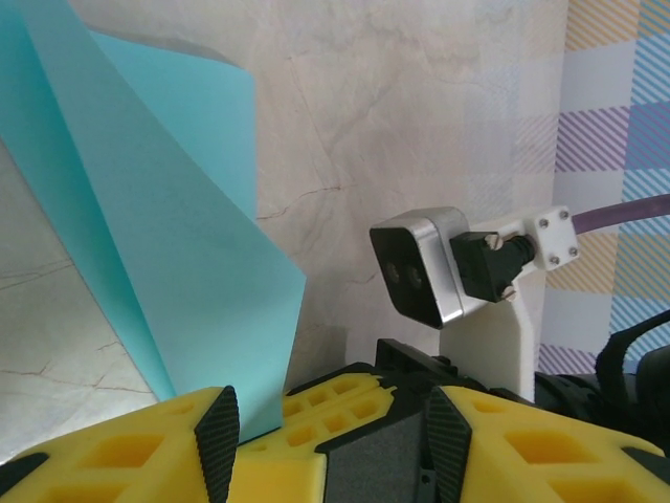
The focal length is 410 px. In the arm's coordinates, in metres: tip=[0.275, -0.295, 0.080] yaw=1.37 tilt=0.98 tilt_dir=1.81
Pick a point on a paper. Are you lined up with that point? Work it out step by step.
Paper: at (119, 131)
Going straight down, the gripper lands at: (186, 359)
Offset right in the picture ≈ -0.017 m
Offset up in the picture ≈ 0.066 m
Picture right, in the arm's axes = (cos(yaw), sin(yaw)) = (cos(1.37), sin(1.37)) = (0.199, 0.980)
Picture up, in the arm's axes = (-sin(yaw), cos(yaw)) = (-0.980, 0.199)
Move = offset right × picture right + offset up × picture up = -0.017 × (0.199, 0.980) + 0.066 × (-0.980, 0.199) = (-0.068, -0.004) m
Goal = tip + move = (0.275, -0.295) + (-0.068, -0.004) = (0.207, -0.299) m
Distance to move = √((-0.068)² + (-0.004)²) = 0.068 m
Lined up (within 0.02 m)? 0.068 ≥ 0.02, so no
